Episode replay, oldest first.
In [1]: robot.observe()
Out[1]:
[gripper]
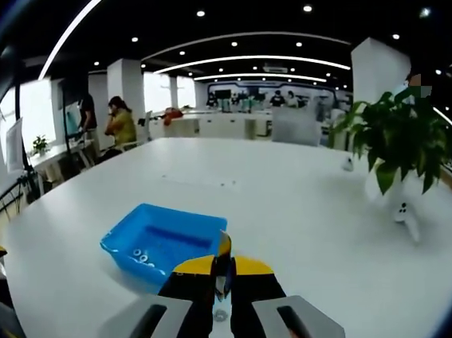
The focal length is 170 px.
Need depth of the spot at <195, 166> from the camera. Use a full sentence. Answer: From where the picture was taken, the spot at <195, 166> is about 0.60 m away.
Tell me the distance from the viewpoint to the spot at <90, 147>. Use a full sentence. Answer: The estimated depth of the spot at <90, 147> from the camera is 1.78 m.
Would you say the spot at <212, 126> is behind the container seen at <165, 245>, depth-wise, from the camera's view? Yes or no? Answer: Yes
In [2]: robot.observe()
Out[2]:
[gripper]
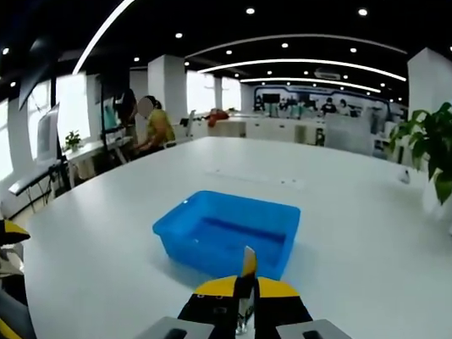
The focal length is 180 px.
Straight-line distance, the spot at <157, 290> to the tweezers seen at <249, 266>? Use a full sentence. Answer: The actual distance between the spot at <157, 290> and the tweezers seen at <249, 266> is close to 0.16 m.
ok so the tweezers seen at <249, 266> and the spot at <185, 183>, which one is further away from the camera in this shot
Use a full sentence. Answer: As for the tweezers seen at <249, 266> and the spot at <185, 183>, the farther away is the spot at <185, 183>.
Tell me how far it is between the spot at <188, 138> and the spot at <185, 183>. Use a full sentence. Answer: The estimated distance from the spot at <185, 183> to the spot at <188, 138> is 1.86 m.
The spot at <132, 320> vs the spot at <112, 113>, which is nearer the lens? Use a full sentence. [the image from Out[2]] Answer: Comparing the spot at <132, 320> and the spot at <112, 113>, the smaller distance from the camera belongs to the spot at <132, 320>.
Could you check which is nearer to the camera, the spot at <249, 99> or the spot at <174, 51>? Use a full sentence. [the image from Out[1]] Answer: Between the spot at <249, 99> and the spot at <174, 51>, the lens is nearest to the spot at <174, 51>.
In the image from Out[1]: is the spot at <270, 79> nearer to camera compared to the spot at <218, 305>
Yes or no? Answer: No
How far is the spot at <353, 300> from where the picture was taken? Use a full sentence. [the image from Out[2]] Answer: Along the camera's viewing axis, the spot at <353, 300> is 0.12 m out.
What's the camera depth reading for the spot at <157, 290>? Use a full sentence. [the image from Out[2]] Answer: The scene depth at the spot at <157, 290> is 0.17 m.
